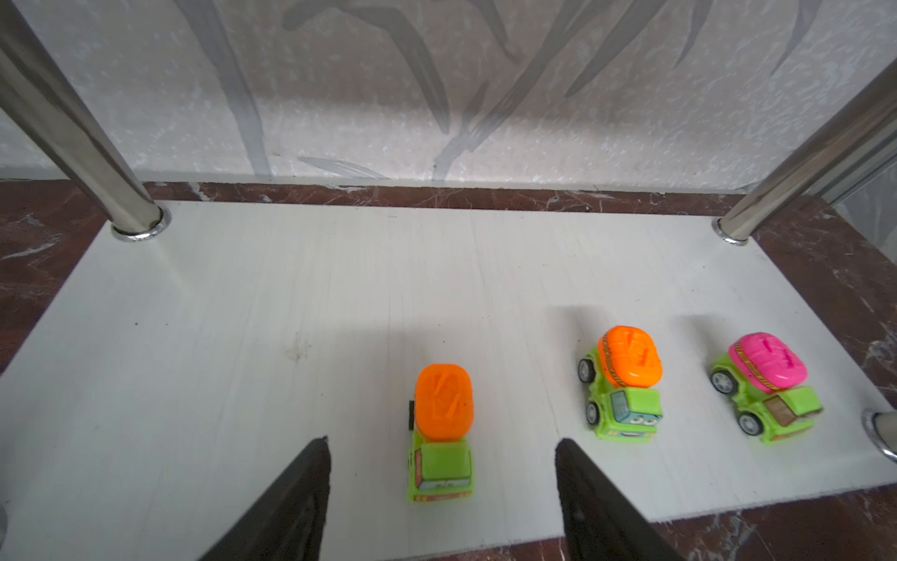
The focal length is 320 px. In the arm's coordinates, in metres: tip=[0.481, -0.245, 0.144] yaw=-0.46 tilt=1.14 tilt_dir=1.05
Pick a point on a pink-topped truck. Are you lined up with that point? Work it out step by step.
Pink-topped truck: pixel (766, 388)
Going straight down, the gripper lands at: (430, 482)
Gap right in the image ≈ 0.184 m
Gap up in the image ≈ 0.043 m
Image right, in the arm's axes = (cos(yaw), sin(yaw)) = (cos(-0.46), sin(-0.46)) = (0.896, -0.444)
Image up, in the arm's axes = (-sin(yaw), cos(yaw)) = (0.444, 0.896)
Move = gap right × image right + gap up × image up = 0.184 × (0.896, -0.444) + 0.043 × (0.444, 0.896) = (0.184, -0.043) m
New position = tip + move = (0.481, -0.245) + (0.184, -0.043) = (0.665, -0.288) m
Length of the move = √(0.184² + (-0.043)²) = 0.189 m
Lined up (within 0.02 m)? 0.189 ≥ 0.02, so no
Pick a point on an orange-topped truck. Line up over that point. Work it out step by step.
Orange-topped truck: pixel (443, 427)
Going straight down, the gripper lands at: (430, 482)
Gap right in the image ≈ 0.004 m
Gap up in the image ≈ 0.017 m
Image right, in the arm's axes = (cos(yaw), sin(yaw)) = (cos(-0.46), sin(-0.46)) = (0.896, -0.444)
Image up, in the arm's axes = (-sin(yaw), cos(yaw)) = (0.444, 0.896)
Move = gap right × image right + gap up × image up = 0.004 × (0.896, -0.444) + 0.017 × (0.444, 0.896) = (0.011, 0.013) m
New position = tip + move = (0.481, -0.245) + (0.011, 0.013) = (0.492, -0.232) m
Length of the move = √(0.011² + 0.013²) = 0.017 m
Already lined up (within 0.02 m)? 0.017 < 0.02, so yes
